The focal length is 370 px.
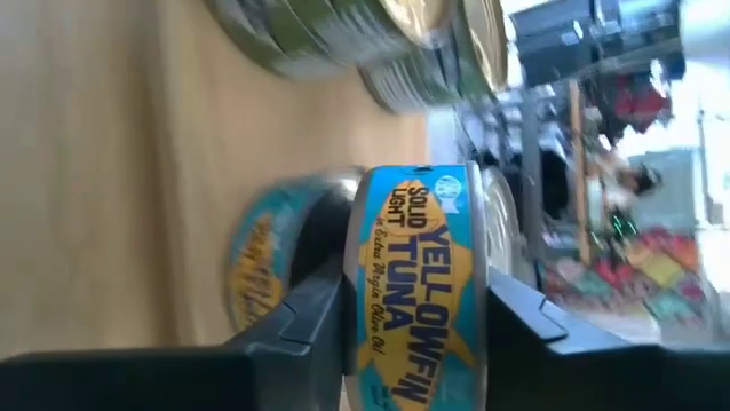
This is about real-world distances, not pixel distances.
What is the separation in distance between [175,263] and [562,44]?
2.652m

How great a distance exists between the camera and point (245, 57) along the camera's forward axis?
0.626 feet

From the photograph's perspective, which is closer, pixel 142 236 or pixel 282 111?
pixel 142 236

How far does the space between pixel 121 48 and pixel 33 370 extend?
147mm

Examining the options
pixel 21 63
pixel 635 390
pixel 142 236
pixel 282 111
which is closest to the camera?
pixel 635 390

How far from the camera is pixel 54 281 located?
0.411 feet

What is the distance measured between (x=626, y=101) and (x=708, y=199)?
0.747 meters

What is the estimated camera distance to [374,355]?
0.081 metres

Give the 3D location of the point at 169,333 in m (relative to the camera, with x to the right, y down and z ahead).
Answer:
(-0.081, 0.053, 0.155)

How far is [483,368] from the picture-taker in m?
0.080

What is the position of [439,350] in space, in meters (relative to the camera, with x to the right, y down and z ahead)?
(0.016, 0.031, 0.079)

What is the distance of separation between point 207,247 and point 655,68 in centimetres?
266.6

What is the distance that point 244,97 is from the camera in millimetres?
190

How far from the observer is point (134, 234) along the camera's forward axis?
0.146m

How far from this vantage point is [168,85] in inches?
6.28

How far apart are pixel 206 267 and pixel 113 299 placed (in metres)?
0.038

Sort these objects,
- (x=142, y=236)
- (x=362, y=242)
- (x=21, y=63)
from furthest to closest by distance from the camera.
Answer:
(x=142, y=236) > (x=21, y=63) > (x=362, y=242)

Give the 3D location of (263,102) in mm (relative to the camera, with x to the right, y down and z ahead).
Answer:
(-54, -55, 200)

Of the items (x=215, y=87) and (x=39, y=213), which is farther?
(x=215, y=87)

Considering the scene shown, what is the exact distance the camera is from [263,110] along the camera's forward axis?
200 millimetres

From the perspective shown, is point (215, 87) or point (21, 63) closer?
point (21, 63)

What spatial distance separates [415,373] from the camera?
3.15 inches

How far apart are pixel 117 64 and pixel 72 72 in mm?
16
